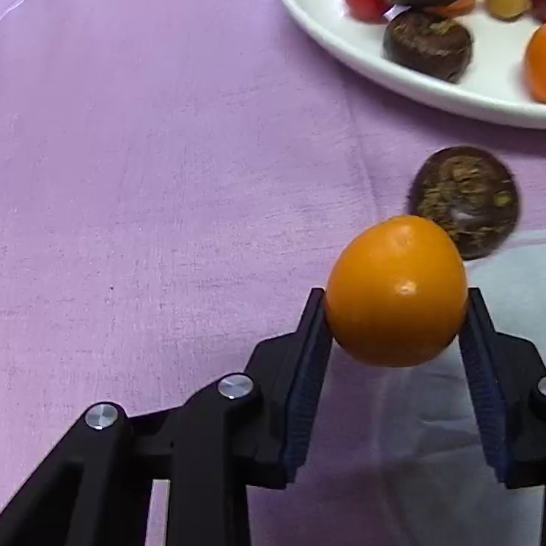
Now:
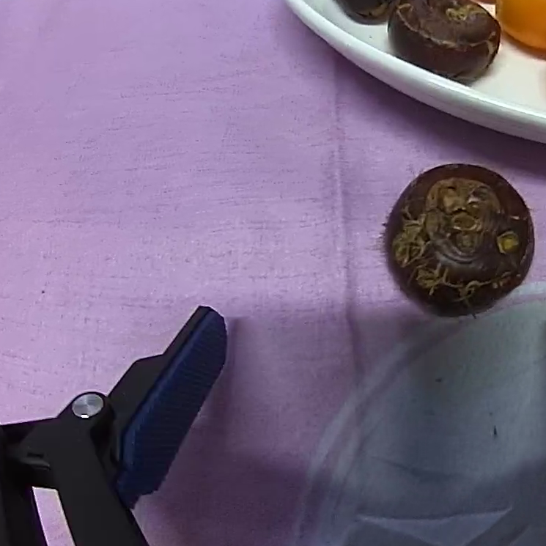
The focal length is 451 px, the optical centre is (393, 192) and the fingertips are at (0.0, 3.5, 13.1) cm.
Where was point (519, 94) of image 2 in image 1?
[494, 89]
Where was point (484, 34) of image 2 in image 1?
[463, 43]
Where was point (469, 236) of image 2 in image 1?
[475, 196]
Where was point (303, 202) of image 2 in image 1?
[338, 187]
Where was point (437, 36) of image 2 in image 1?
[430, 48]
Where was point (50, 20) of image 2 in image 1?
[54, 48]
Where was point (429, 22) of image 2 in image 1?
[421, 38]
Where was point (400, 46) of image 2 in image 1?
[401, 57]
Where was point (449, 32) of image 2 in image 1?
[439, 44]
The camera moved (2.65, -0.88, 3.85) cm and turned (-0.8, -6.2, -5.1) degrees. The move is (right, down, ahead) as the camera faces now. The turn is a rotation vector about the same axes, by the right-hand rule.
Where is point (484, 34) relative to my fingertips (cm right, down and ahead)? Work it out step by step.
Same point in image 1: (463, 43)
Lens distortion: small
With the camera's turn undone = (463, 43) rotated by (0.8, 6.2, 5.1) degrees = (528, 41)
Parallax in x = 528 − 484 = 44 px
Pixels from centre = 528 − 393 = 135 px
Depth = (focal length × move right − pixels from centre × move ahead) ÷ parallax = (451 × 2.65 − 135 × 3.85) ÷ 44 = (1195.15 − 519.75) ÷ 44 = 675.4 ÷ 44 = 15.3 cm
Right of the camera ≈ 3.3 cm
Down from the camera ≈ -5.7 cm
From the fingertips = (right, down, depth) − fingertips = (3.3, -5.7, 15.3) − (0.0, 3.5, 13.1) = (3.3, -9.2, 2.2) cm
Between the fingers? no
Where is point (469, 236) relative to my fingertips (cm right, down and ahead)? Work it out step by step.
Same point in image 1: (475, 196)
Lens distortion: small
With the camera's turn undone = (475, 196) rotated by (0.8, 6.2, 5.1) degrees = (526, 199)
Parallax in x = 526 − 469 = 57 px
Pixels from centre = 526 − 393 = 133 px
Depth = (focal length × move right − pixels from centre × move ahead) ÷ parallax = (451 × 2.65 − 133 × 3.85) ÷ 57 = (1195.15 − 512.05) ÷ 57 = 683.1 ÷ 57 = 12.0 cm
Right of the camera = (x − centre x) × depth ÷ focal length = (469 − 393) × 12.0 ÷ 451 = 2.0 cm
Down from the camera = (y − centre y) × depth ÷ focal length = (236 − 192) × 12.0 ÷ 451 = 1.2 cm
From the fingertips = (right, down, depth) − fingertips = (2.0, 1.2, 12.0) − (0.0, 3.5, 13.1) = (2.0, -2.3, -1.1) cm
Between the fingers? no
